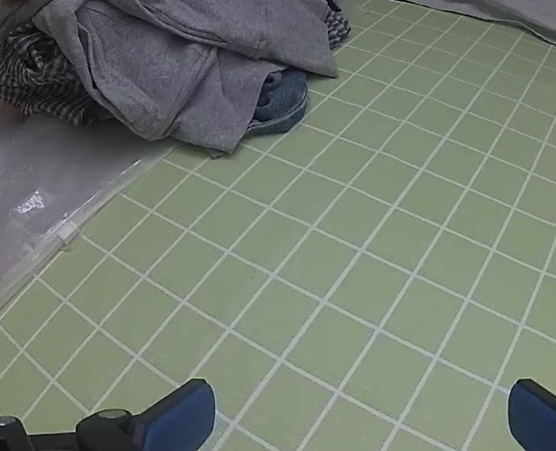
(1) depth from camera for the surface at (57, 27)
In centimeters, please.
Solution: 36.7 cm
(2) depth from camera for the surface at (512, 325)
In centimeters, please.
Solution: 27.9 cm
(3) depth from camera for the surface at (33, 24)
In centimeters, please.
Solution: 39.4 cm
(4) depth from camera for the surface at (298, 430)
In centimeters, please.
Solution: 25.4 cm
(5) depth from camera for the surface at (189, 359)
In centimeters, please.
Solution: 29.0 cm
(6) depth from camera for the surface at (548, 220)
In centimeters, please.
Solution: 33.0 cm
